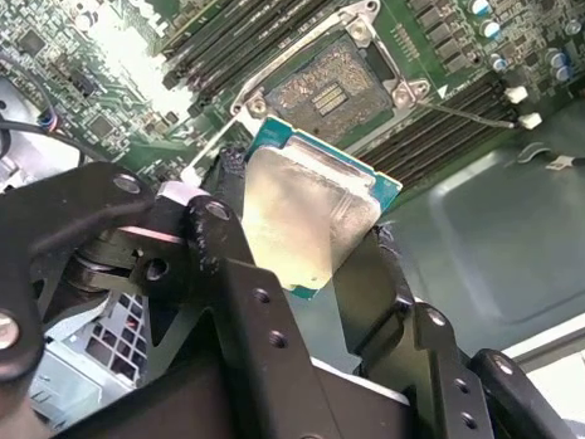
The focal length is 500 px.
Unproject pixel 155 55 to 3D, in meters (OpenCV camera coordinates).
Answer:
(-0.078, -0.093, 0.285)

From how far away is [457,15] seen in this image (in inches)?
10.99

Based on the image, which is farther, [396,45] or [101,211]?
[396,45]

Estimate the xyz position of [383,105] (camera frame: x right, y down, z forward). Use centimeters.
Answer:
(5.3, -6.7, 30.2)

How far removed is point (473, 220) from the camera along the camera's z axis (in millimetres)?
297

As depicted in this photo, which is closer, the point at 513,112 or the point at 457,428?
the point at 457,428

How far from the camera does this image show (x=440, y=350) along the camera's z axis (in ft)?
0.337

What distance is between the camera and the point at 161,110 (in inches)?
11.94

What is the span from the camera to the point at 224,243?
101mm

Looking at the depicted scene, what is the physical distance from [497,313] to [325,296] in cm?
12.0

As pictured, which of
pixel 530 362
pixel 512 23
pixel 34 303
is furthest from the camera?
pixel 512 23

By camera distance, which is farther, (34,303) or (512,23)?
(512,23)

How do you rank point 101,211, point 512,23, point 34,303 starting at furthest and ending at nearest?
1. point 512,23
2. point 101,211
3. point 34,303

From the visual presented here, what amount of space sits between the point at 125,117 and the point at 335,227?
0.209 meters

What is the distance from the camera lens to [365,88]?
29.7cm

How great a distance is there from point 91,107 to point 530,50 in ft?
0.845

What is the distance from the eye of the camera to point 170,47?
0.914 ft

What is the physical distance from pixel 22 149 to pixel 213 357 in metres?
0.309

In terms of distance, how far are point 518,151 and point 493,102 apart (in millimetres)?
36

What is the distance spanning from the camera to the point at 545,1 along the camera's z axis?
0.278 metres

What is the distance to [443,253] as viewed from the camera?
29.0cm

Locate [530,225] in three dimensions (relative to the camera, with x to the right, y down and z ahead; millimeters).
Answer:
(124, 4, 266)

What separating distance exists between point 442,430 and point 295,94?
0.243m
